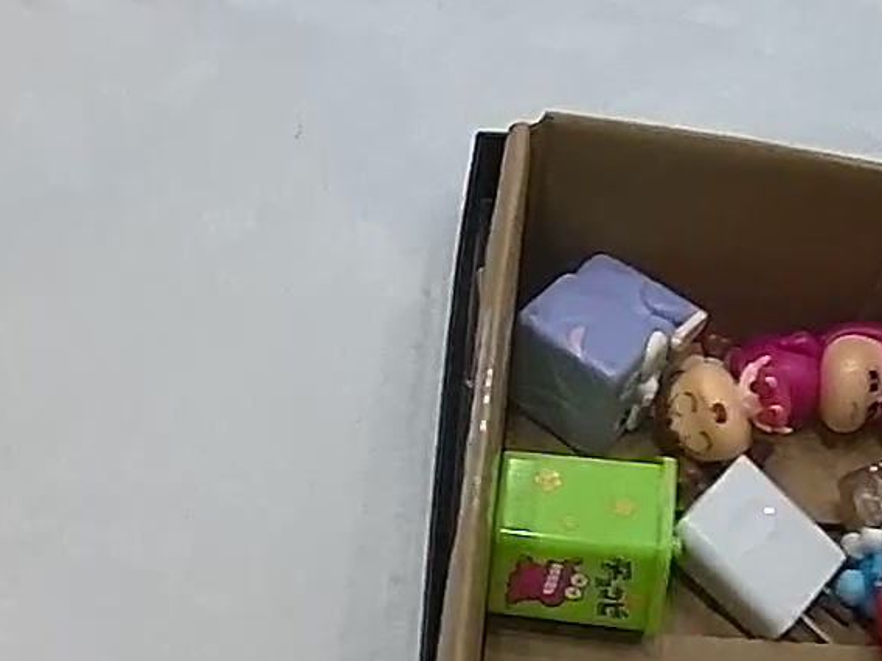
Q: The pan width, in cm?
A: not in frame
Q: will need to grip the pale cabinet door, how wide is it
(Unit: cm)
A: pale cabinet door not visible
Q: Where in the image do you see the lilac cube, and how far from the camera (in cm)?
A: (603, 343), 33.7 cm
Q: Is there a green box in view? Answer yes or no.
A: yes
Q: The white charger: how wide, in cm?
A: 4.6
